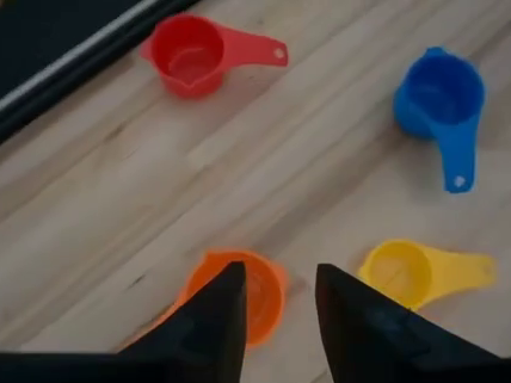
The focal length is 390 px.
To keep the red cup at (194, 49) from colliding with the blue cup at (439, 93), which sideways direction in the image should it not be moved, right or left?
right

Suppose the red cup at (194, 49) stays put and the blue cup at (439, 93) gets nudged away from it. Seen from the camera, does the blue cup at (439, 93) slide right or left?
right

